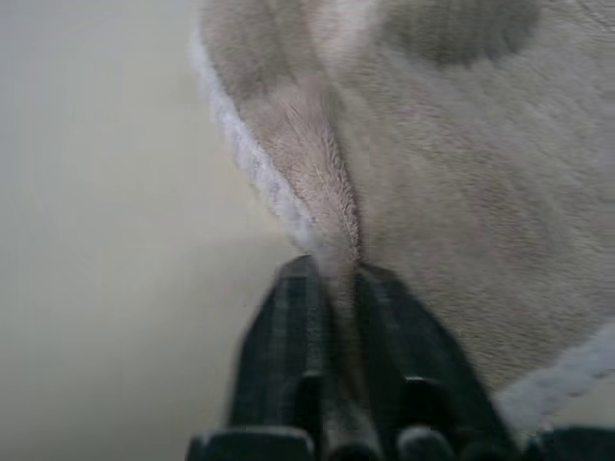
Prompt: Range to the point at [431, 106]? Answer in a sentence.
Response: I'd estimate 0.111 meters.

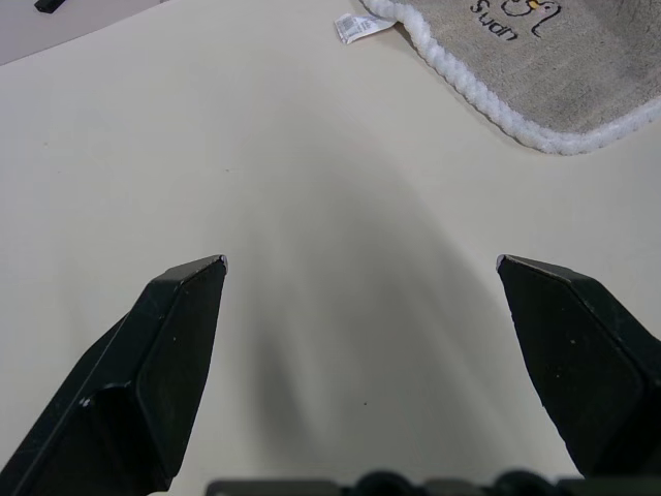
Prompt: Range to the point at [537, 383]? Answer in a sentence.
Response: I'd estimate 0.084 meters.

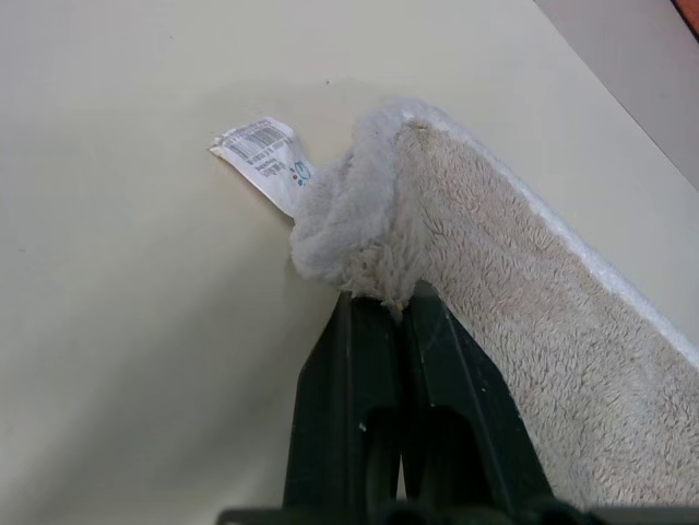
Prompt: Range to the point at [189, 426]? Answer in a sentence.
Response: I'd estimate 0.092 meters.

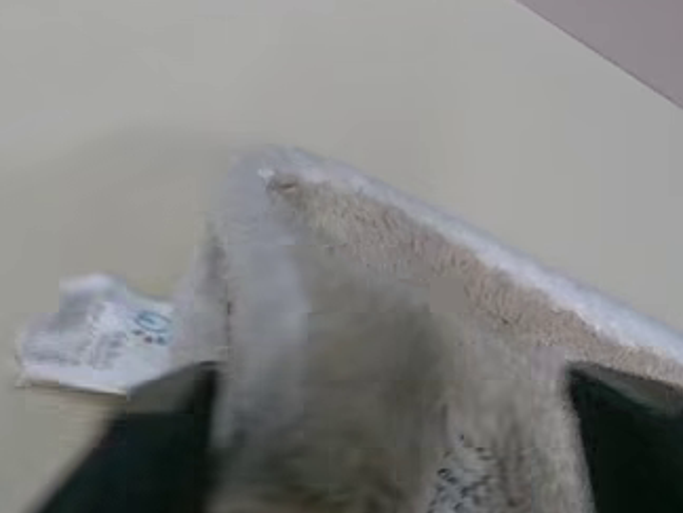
Prompt: Range to the point at [504, 488]? Answer in a sentence.
Response: I'd estimate 0.112 meters.

